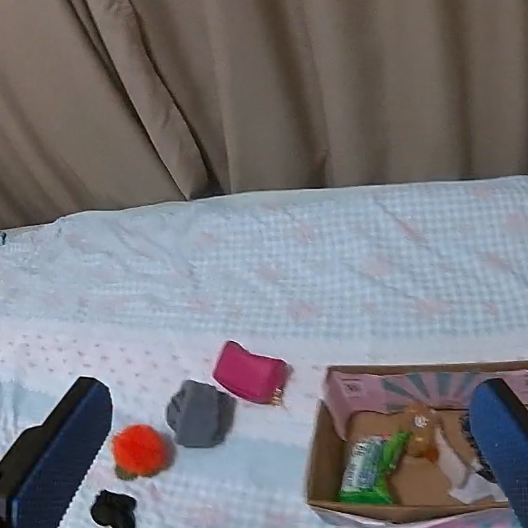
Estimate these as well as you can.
If the green wipes packet @ <373, 458> stays put and the pink pouch is nudged so they touch, which way is the pink pouch nudged, left or right, as the camera sees it?
(A) left (B) right
B
Scanning the image column by column from left to right, which do you reach first, the brown plush toy or the pink pouch?
(A) the brown plush toy (B) the pink pouch
B
After a left-right mirror of this image, would the brown plush toy sit in the left or right half?
(A) left (B) right
A
